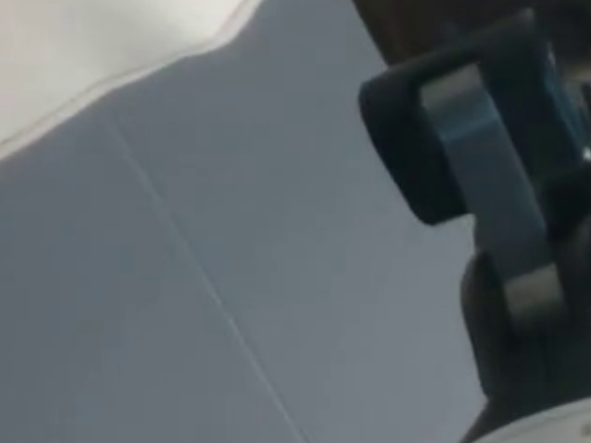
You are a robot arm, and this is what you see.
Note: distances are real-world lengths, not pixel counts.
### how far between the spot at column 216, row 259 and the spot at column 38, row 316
12.3 cm

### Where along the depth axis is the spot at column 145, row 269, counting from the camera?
76.6 cm

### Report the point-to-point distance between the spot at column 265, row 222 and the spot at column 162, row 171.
7.4 cm

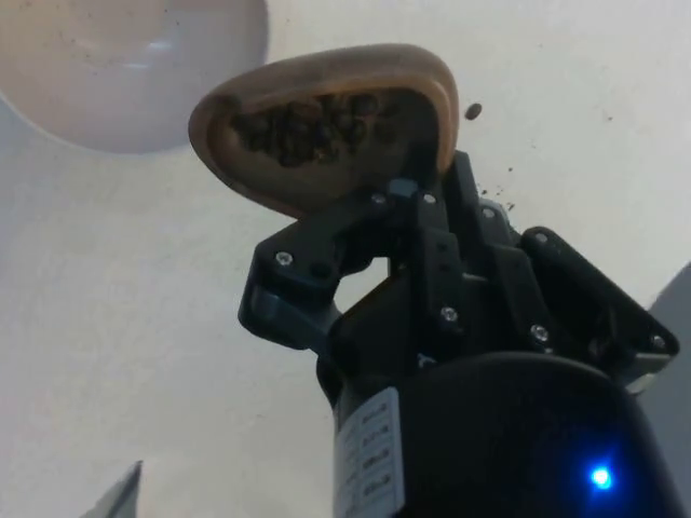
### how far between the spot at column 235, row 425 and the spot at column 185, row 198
24.4 cm

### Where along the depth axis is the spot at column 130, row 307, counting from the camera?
44.1 cm

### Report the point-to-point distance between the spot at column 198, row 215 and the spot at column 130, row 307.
8.3 cm

